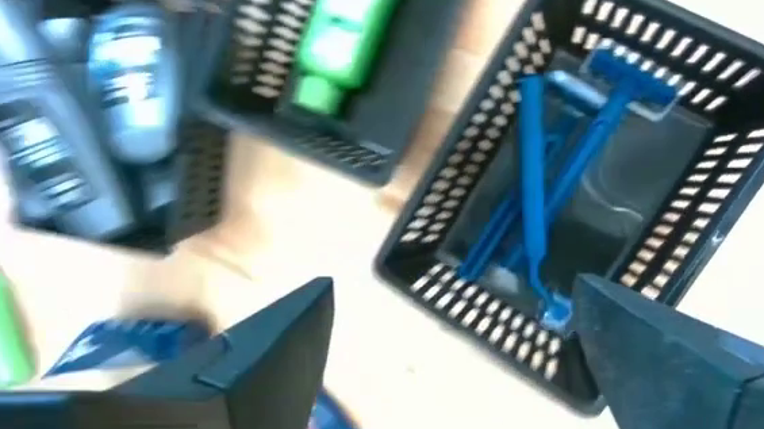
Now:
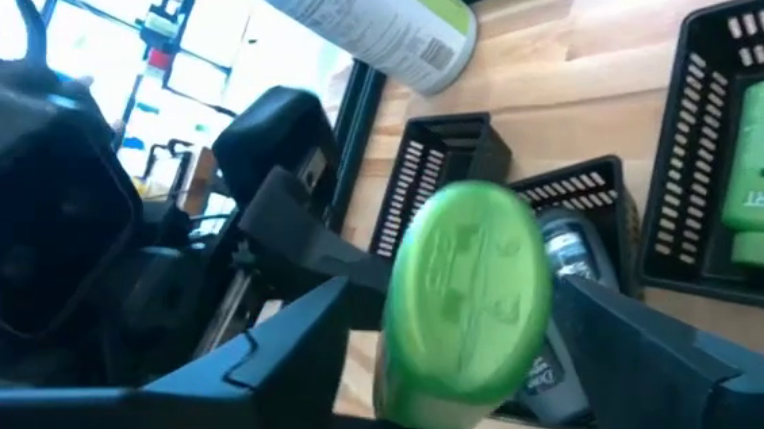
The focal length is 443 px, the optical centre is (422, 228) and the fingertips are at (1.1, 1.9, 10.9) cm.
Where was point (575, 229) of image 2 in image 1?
[158, 33]
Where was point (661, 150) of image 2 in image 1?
out of view
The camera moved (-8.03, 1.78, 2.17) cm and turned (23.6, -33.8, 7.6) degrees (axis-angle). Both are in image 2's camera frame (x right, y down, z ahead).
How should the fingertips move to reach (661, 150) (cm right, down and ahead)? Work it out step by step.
Same point in image 1: out of view, so can't triangulate
Depth ≈ 23.8 cm
Right of the camera ≈ 13.0 cm
Down from the camera ≈ -4.2 cm
From the fingertips = (right, down, depth) − fingertips = (13.0, -4.2, 23.8) − (1.1, 1.9, 10.9) = (11.9, -6.1, 12.9) cm
Would closing now pinch that exact spot? no
